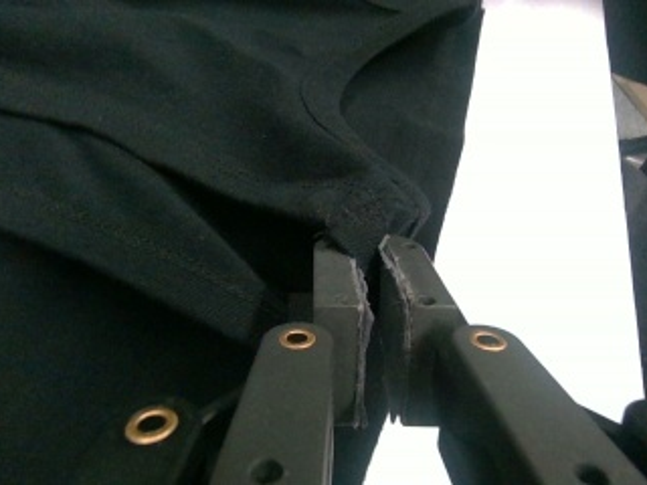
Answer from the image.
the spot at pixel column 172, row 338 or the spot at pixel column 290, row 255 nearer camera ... The spot at pixel column 172, row 338
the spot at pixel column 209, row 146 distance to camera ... 6 inches
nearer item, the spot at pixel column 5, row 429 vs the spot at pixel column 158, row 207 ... The spot at pixel column 5, row 429
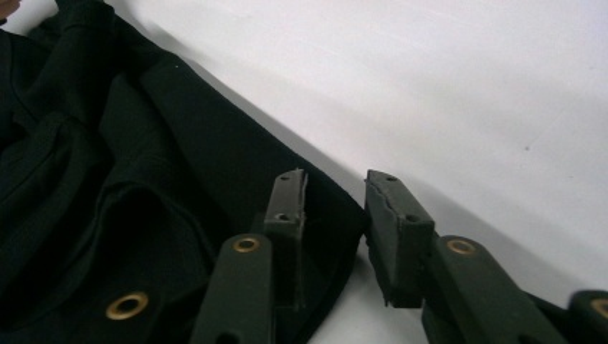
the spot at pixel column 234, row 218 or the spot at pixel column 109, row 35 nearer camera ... The spot at pixel column 234, row 218
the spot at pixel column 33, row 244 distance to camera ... 6 inches
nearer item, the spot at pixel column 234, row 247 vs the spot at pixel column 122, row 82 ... The spot at pixel column 234, row 247
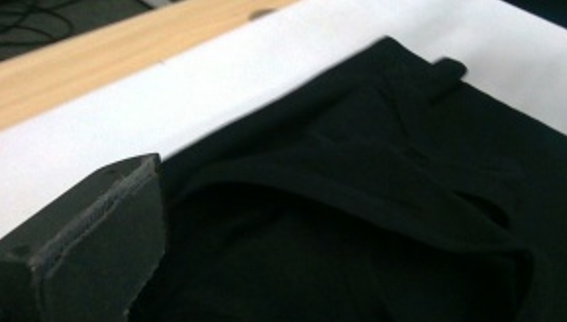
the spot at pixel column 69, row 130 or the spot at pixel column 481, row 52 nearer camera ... The spot at pixel column 69, row 130
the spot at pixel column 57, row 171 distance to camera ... 10 inches
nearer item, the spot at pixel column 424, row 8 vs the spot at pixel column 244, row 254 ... The spot at pixel column 244, row 254
